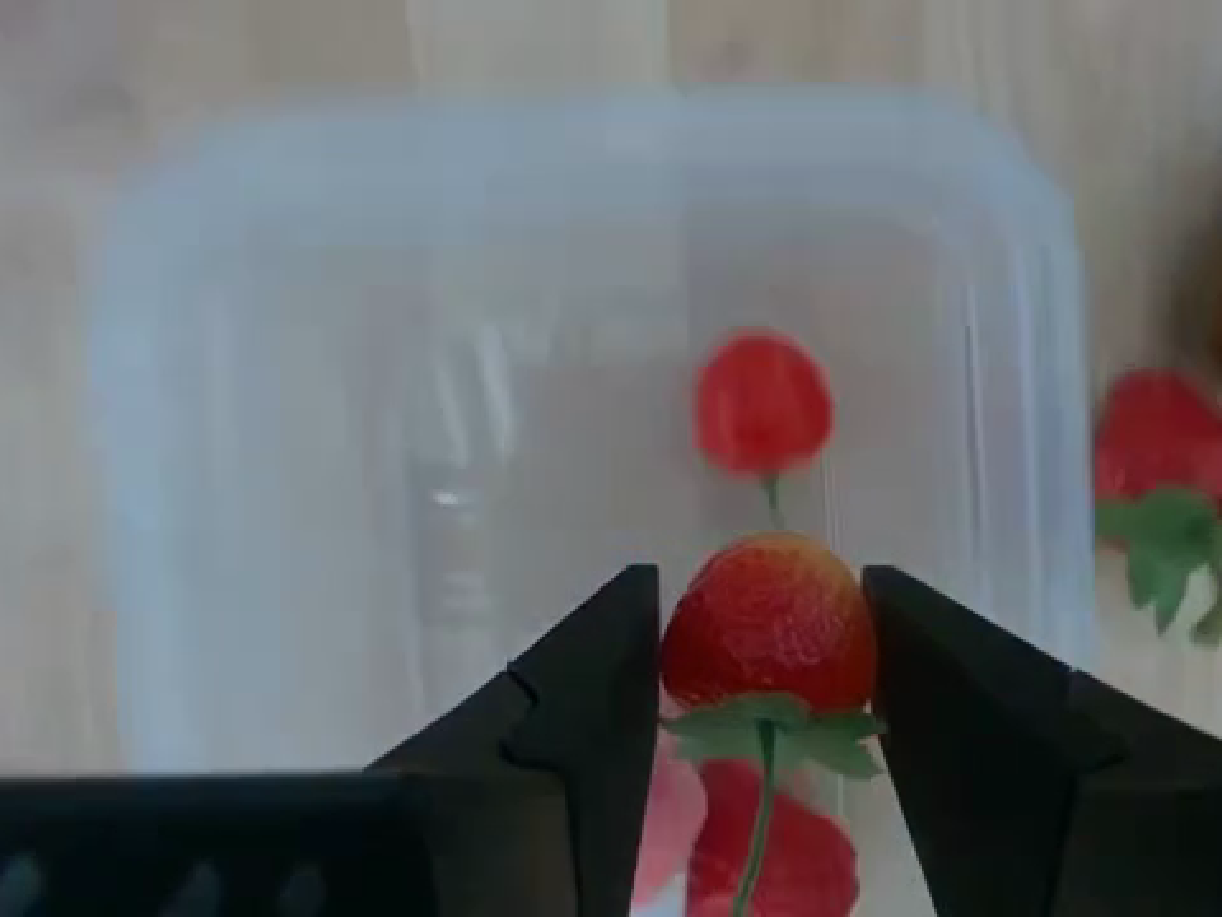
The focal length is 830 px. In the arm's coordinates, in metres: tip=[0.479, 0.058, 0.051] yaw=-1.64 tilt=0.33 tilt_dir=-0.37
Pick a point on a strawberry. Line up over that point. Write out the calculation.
Strawberry: at (762, 620)
Going straight down, the gripper lands at: (770, 609)
Gap right in the image ≈ -0.004 m
Gap up in the image ≈ 0.002 m
Image right, in the arm's axes = (cos(yaw), sin(yaw)) = (cos(-1.64), sin(-1.64)) = (-0.069, -0.998)
Image up, in the arm's axes = (-sin(yaw), cos(yaw)) = (0.998, -0.069)
Move = gap right × image right + gap up × image up = -0.004 × (-0.069, -0.998) + 0.002 × (0.998, -0.069) = (0.002, 0.004) m
Target = tip + move = (0.479, 0.058) + (0.002, 0.004) = (0.481, 0.062) m
Distance to move = √(0.002² + 0.004²) = 0.004 m
Already lined up (within 0.02 m)? 0.004 < 0.02, so yes
